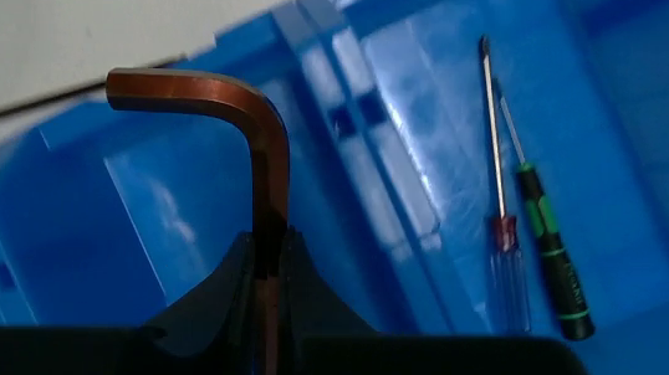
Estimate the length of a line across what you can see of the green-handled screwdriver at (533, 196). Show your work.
Real size ≈ 14.5 cm
Edge pixels: (497, 81), (580, 339)
Size in the image = sqrt((580 - 497)^2 + (339 - 81)^2) = 271 px
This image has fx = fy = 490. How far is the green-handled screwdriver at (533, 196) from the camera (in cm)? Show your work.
Depth = focal length * real size / size in the image = 490 * 14.5 / 271 = 26.2 cm
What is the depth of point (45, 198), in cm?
22.7
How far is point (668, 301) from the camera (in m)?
0.26
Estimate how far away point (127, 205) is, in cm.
29.0
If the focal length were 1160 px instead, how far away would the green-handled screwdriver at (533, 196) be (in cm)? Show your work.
Depth = focal length * real size / size in the image = 1160 * 14.5 / 271 = 62.1 cm
